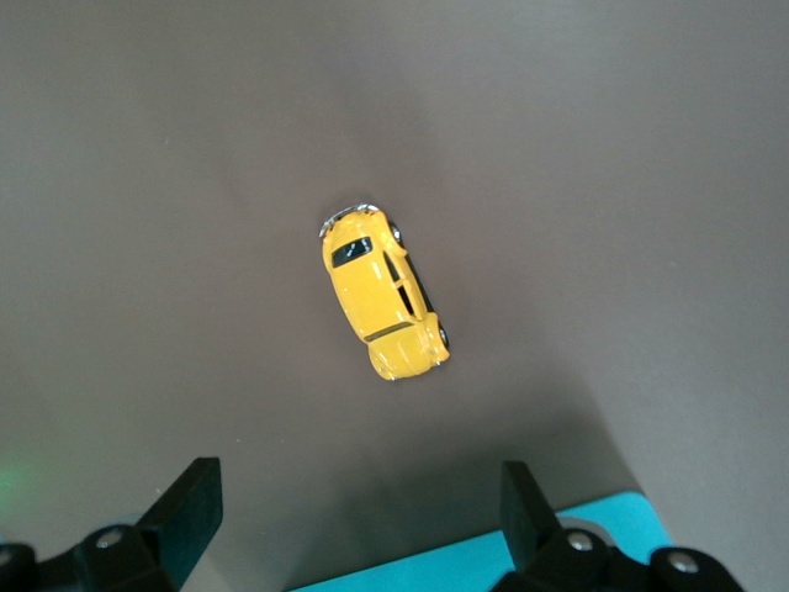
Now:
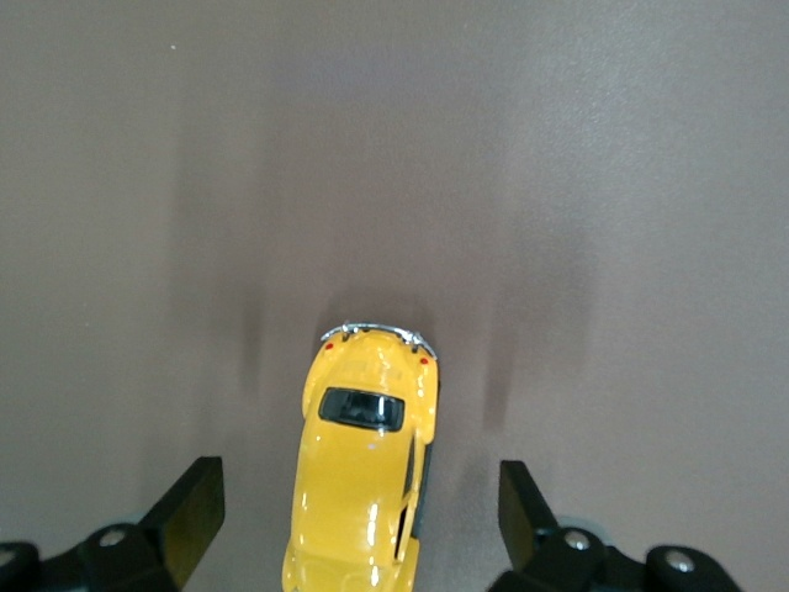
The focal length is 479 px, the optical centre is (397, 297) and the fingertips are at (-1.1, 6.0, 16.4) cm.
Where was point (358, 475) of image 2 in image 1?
[364, 279]
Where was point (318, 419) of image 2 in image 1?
[334, 269]
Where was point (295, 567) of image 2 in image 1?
[373, 350]
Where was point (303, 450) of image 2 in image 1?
[336, 288]
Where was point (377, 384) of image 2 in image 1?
[352, 236]
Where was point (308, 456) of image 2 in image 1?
[339, 289]
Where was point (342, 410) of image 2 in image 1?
[342, 258]
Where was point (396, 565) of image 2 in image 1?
[418, 321]
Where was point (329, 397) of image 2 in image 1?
[334, 256]
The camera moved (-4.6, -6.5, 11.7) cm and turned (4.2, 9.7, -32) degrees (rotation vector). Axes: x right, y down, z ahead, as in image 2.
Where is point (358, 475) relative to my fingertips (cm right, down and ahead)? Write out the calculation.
Match in image 1: (364, 279)
Lens distortion: small
Corrected for the turn = (364, 279) rotated by (-4.2, -9.7, 32) degrees = (290, 275)
Disparity in y = 275 - 475 = -200 px
Pixels from centre = 275 - 297 = -22 px
Depth = (focal length * move down - pixels from centre * move ahead) / disparity = (479 * (-6.5) - (-22) * 11.7) / (-200) = (-3113.5 - (-257.4)) / (-200) = -2856.1 / (-200) = 14.3 cm
Right of the camera = (x - centre x) * depth / focal length = (358 - 397) * 14.3 / 479 = -1.2 cm
Down from the camera = (y - centre y) * depth / focal length = (475 - 297) * 14.3 / 479 = 5.3 cm
Offset = (right, down, depth) - fingertips = (-1.2, 5.3, 14.3) - (-1.1, 6.0, 16.4) = (-0.1, -0.7, -2.1) cm
Would the fingertips close on that exact spot? yes
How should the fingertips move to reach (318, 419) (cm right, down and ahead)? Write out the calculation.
Match in image 1: (334, 269)
Lens distortion: small
Corrected for the turn = (334, 269) rotated by (-4.2, -9.7, 32) degrees = (269, 250)
Disparity in y = 250 - 419 = -169 px
Pixels from centre = 250 - 297 = -47 px
Depth = (focal length * move down - pixels from centre * move ahead) / disparity = (479 * (-6.5) - (-47) * 11.7) / (-169) = (-3113.5 - (-549.9)) / (-169) = -2563.6 / (-169) = 15.2 cm
Right of the camera = (x - centre x) * depth / focal length = (318 - 397) * 15.2 / 479 = -2.5 cm
Down from the camera = (y - centre y) * depth / focal length = (419 - 297) * 15.2 / 479 = 3.9 cm
Offset = (right, down, depth) - fingertips = (-2.5, 3.9, 15.2) - (-1.1, 6.0, 16.4) = (-1.4, -2.1, -1.2) cm
Would the fingertips close on that exact spot? no
